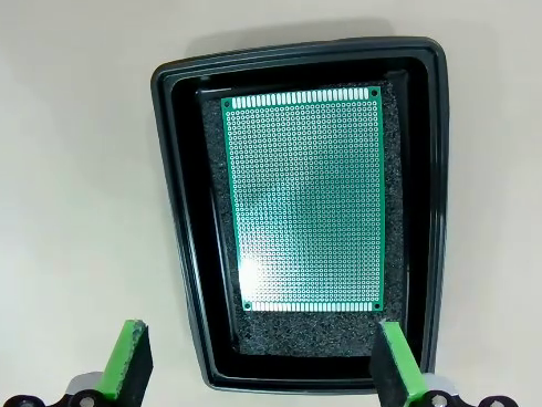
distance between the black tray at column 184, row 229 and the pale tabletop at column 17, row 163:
14.7 cm
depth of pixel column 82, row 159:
23.2 cm
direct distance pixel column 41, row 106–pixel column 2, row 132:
4.4 cm
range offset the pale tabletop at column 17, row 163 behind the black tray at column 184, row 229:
4.1 cm
